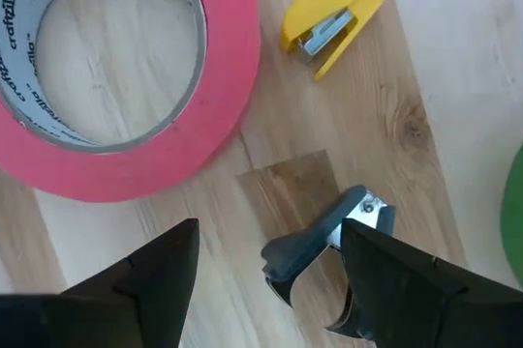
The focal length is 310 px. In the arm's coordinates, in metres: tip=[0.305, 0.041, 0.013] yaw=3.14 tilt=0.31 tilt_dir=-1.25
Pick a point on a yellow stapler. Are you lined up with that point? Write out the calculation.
Yellow stapler: at (327, 32)
Going straight down, the gripper lands at: (273, 217)
Offset right in the image ~ 0.021 m
Offset up in the image ~ 0.072 m
Image right, in the arm's axes = (cos(yaw), sin(yaw)) = (cos(3.14), sin(3.14)) = (-1.000, 0.002)
Image up, in the arm's axes = (-sin(yaw), cos(yaw)) = (-0.002, -1.000)
Move = offset right * image right + offset up * image up = 0.021 * (-1.000, 0.002) + 0.072 * (-0.002, -1.000) = (-0.021, -0.072) m
Target = tip + move = (0.305, 0.041) + (-0.021, -0.072) = (0.284, -0.031) m
Distance to move = sqrt((-0.021)**2 + (-0.072)**2) = 0.075 m
Lined up (within 0.02 m)? 0.075 >= 0.02, so no
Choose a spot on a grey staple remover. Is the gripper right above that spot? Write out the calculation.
Grey staple remover: at (306, 247)
Going straight down, the gripper lands at: (273, 217)
Offset right in the image ~ 0.012 m
Offset up in the image ~ -0.007 m
Image right, in the arm's axes = (cos(yaw), sin(yaw)) = (cos(3.14), sin(3.14)) = (-1.000, 0.002)
Image up, in the arm's axes = (-sin(yaw), cos(yaw)) = (-0.002, -1.000)
Move = offset right * image right + offset up * image up = 0.012 * (-1.000, 0.002) + (-0.007) * (-0.002, -1.000) = (-0.012, 0.007) m
Target = tip + move = (0.305, 0.041) + (-0.012, 0.007) = (0.293, 0.048) m
Distance to move = sqrt((-0.012)**2 + 0.007**2) = 0.014 m
Lined up (within 0.02 m)? 0.014 < 0.02, so yes
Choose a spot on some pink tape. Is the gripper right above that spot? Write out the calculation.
Pink tape: at (107, 92)
Going straight down, the gripper lands at: (273, 217)
Offset right in the image ~ -0.072 m
Offset up in the image ~ 0.055 m
Image right, in the arm's axes = (cos(yaw), sin(yaw)) = (cos(3.14), sin(3.14)) = (-1.000, 0.002)
Image up, in the arm's axes = (-sin(yaw), cos(yaw)) = (-0.002, -1.000)
Move = offset right * image right + offset up * image up = -0.072 * (-1.000, 0.002) + 0.055 * (-0.002, -1.000) = (0.072, -0.055) m
Target = tip + move = (0.305, 0.041) + (0.072, -0.055) = (0.377, -0.014) m
Distance to move = sqrt(0.072**2 + (-0.055)**2) = 0.091 m
Lined up (within 0.02 m)? 0.091 >= 0.02, so no
